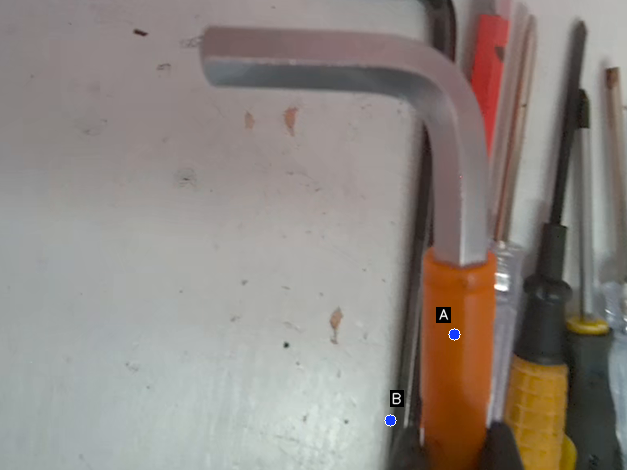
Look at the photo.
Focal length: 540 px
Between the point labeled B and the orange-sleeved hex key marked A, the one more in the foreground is the orange-sleeved hex key marked A.
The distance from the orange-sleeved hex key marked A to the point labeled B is 118 mm.
